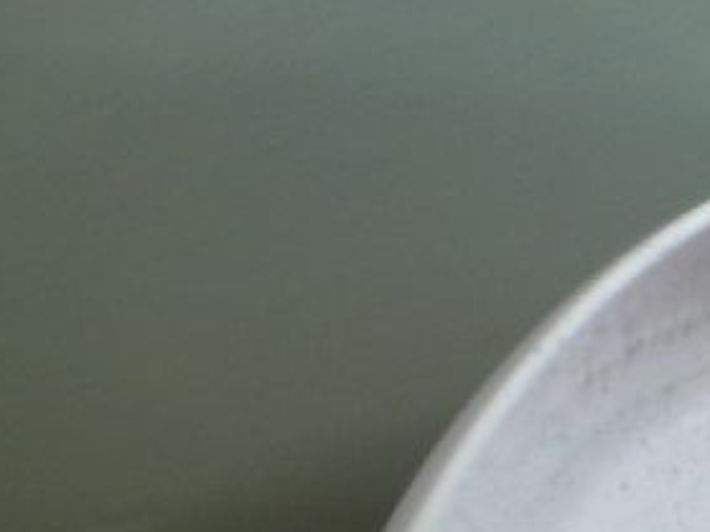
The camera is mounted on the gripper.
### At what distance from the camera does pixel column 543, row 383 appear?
17.8 cm

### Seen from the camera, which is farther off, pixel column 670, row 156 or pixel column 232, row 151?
pixel column 670, row 156

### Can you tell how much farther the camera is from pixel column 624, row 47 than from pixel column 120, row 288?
4.7 cm

